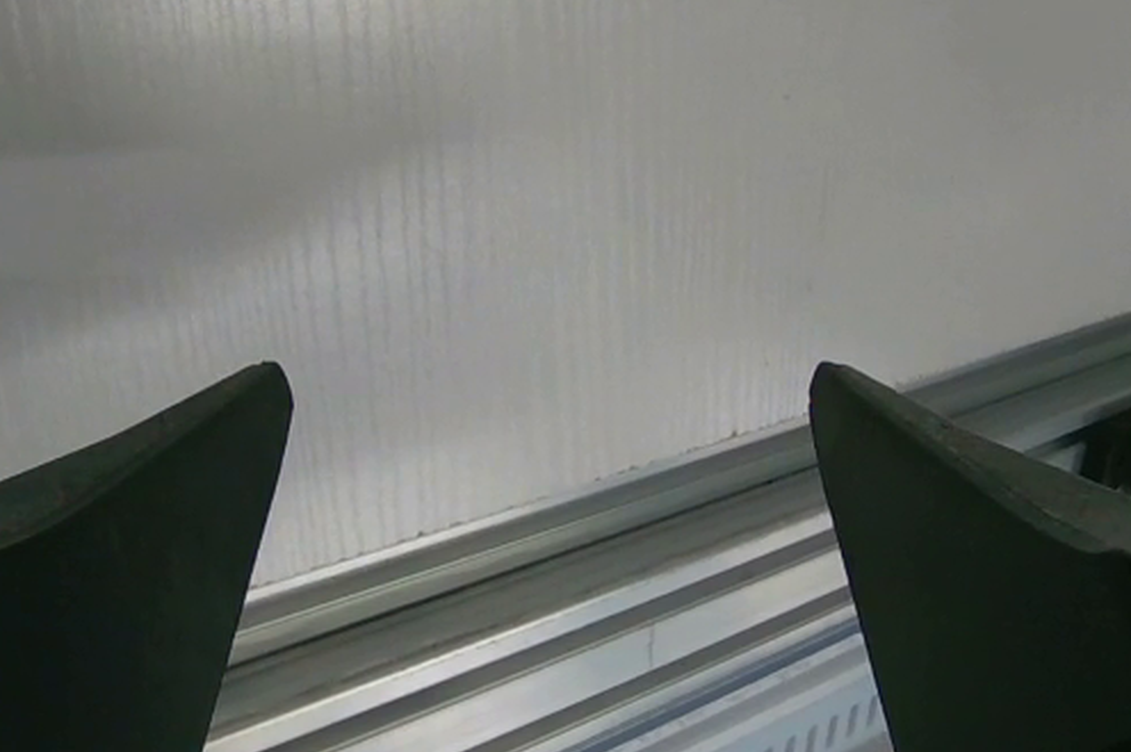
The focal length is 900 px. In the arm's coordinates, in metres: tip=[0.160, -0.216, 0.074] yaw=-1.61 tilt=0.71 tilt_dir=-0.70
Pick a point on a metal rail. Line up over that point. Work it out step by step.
Metal rail: at (733, 564)
Going straight down, the gripper lands at: (409, 267)
Offset right in the picture ≈ 0.106 m
Offset up in the picture ≈ -0.121 m
Picture right, in the arm's axes = (cos(yaw), sin(yaw)) = (cos(-1.61), sin(-1.61)) = (-0.039, -0.999)
Picture up, in the arm's axes = (-sin(yaw), cos(yaw)) = (0.999, -0.039)
Move = offset right · picture right + offset up · picture up = 0.106 · (-0.039, -0.999) + (-0.121) · (0.999, -0.039) = (-0.125, -0.101) m
Target = tip + move = (0.160, -0.216) + (-0.125, -0.101) = (0.035, -0.317) m
Length of the move = √((-0.125)² + (-0.101)²) = 0.161 m
Already lined up (within 0.02 m)? 0.161 ≥ 0.02, so no
